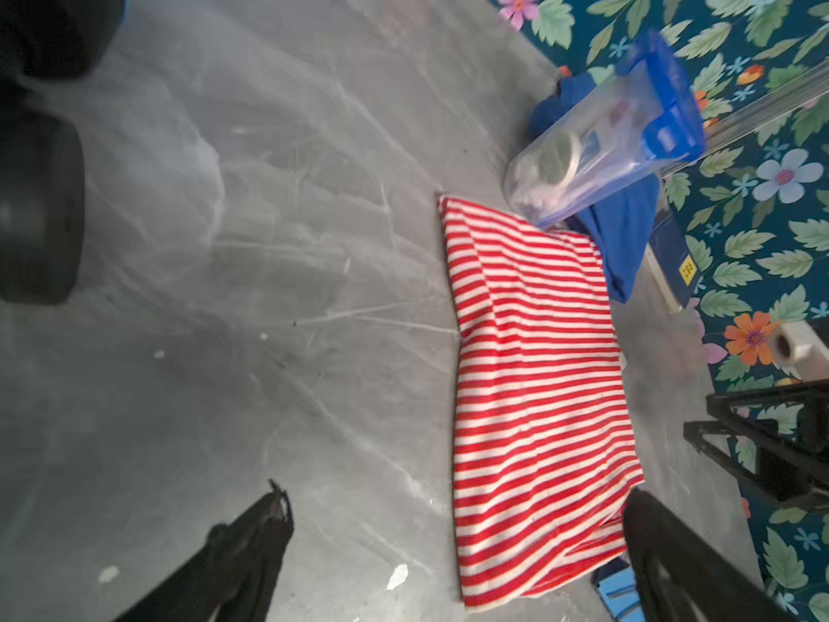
Prompt: If the red-and-white striped cloth at <547, 471> slid sideways at a constant speed, which way, left or right, would get it out of the photo sooner?
Response: Right

Prompt: Is more or less of the blue cloth at <616, 221> found on the photo's right half than on its left half?
Response: More

